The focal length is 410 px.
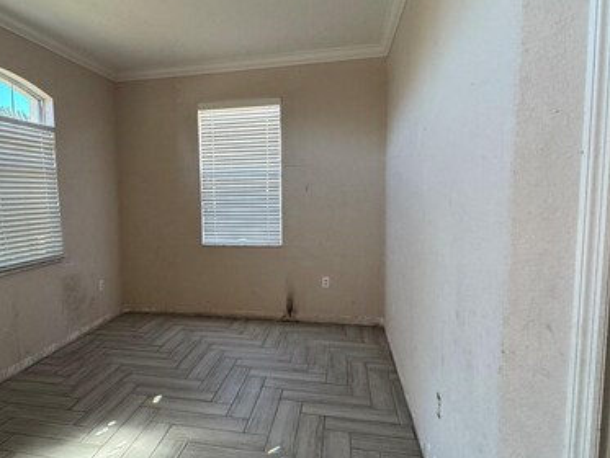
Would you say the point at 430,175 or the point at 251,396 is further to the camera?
the point at 251,396

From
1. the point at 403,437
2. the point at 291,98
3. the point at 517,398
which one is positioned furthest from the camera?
the point at 291,98

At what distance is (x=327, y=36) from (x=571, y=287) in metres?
3.15

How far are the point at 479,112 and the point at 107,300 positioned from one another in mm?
3924

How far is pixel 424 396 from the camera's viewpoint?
221cm

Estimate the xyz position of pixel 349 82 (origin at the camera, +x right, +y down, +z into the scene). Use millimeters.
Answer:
(370, -1396, 4073)

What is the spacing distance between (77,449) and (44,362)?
1.34 meters

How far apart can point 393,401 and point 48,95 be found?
354 centimetres

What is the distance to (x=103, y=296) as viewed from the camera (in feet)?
13.1

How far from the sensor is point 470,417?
1459 millimetres

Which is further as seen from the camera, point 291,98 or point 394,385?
point 291,98

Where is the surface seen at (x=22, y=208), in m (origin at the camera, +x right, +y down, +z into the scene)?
(-2.24, -0.16, 2.87)

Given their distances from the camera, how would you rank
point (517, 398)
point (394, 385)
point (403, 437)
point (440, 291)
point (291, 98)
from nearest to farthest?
point (517, 398) < point (440, 291) < point (403, 437) < point (394, 385) < point (291, 98)

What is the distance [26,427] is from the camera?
2.12 m

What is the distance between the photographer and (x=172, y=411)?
2427mm

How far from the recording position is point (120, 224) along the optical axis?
431cm

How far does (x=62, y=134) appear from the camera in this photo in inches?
132

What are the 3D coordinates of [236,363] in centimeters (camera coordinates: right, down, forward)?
(-57, 108, 317)

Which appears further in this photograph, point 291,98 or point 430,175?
point 291,98

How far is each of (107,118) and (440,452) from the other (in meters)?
4.05

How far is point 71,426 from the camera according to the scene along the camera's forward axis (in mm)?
2178

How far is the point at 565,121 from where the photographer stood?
105cm

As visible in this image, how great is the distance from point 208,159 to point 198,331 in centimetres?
179
